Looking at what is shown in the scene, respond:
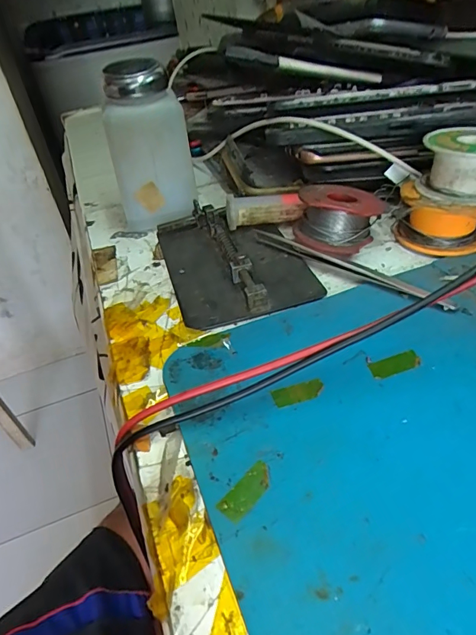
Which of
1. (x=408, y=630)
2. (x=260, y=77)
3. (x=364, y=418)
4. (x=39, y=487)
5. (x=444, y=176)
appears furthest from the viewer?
(x=39, y=487)

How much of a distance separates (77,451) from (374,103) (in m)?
1.526

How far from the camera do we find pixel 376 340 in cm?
20.4

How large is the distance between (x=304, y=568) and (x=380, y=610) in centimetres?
2.4

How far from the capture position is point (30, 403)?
4.744ft

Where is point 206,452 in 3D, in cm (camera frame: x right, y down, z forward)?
(-1.2, 5.3, 16.9)

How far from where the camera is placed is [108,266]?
285mm

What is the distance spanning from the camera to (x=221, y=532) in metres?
0.144

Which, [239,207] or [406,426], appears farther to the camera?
[239,207]

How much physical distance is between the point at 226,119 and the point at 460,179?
0.217m

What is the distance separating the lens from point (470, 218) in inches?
9.68

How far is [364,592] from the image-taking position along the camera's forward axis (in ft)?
0.421

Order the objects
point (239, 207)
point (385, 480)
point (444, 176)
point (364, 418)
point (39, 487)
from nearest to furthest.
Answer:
point (385, 480) → point (364, 418) → point (444, 176) → point (239, 207) → point (39, 487)

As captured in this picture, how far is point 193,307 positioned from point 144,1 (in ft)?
4.956

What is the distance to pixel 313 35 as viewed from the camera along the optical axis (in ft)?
0.989

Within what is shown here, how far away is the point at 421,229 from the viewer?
25.7 cm

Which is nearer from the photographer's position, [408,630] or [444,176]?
[408,630]

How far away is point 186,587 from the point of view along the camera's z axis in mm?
135

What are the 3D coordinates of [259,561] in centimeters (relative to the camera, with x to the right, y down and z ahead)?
(0.7, 7.7, 13.7)

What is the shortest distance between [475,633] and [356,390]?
89 mm

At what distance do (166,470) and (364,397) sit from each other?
0.087m

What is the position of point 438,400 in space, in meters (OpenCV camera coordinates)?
(0.083, 0.034, 0.180)
